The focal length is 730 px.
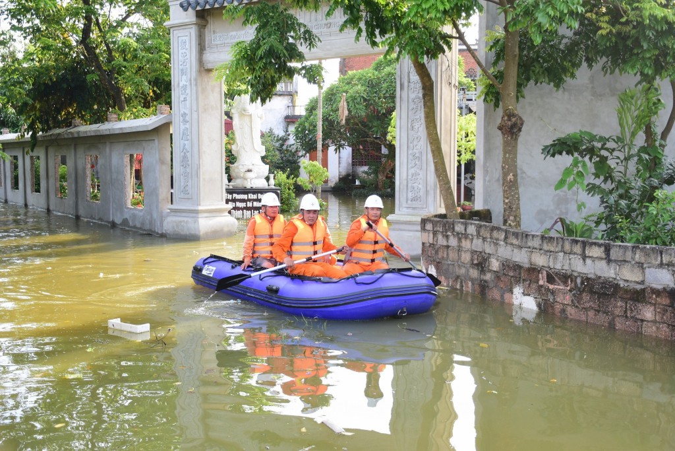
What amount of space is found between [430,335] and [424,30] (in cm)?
361

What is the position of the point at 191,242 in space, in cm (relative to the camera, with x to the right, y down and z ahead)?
(-307, 35, 1530)

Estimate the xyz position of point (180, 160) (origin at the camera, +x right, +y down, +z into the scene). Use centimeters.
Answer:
(-342, -140, 1584)

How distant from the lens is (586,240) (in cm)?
777

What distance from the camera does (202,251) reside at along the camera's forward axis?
14.0m

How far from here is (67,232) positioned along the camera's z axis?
17719 millimetres

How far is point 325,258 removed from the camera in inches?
374

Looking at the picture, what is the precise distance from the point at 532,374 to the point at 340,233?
35.3 ft

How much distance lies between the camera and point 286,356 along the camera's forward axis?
6.85m

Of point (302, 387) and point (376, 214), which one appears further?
point (376, 214)

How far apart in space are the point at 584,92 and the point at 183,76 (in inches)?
340

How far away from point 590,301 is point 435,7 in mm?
3520

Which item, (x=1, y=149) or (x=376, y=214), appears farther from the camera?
(x=1, y=149)

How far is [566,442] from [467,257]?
4.86m

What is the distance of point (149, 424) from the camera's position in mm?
5102

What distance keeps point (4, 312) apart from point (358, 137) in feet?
83.2

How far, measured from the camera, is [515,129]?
909 cm

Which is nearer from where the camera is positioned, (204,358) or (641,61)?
(204,358)

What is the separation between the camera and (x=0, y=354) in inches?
273

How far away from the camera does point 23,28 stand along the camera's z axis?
19188mm

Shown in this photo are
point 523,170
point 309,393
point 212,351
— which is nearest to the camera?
point 309,393

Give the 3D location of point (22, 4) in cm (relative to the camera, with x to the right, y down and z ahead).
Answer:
(-800, -561, 1853)

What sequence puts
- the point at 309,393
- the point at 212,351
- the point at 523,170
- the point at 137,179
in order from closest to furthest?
the point at 309,393
the point at 212,351
the point at 523,170
the point at 137,179
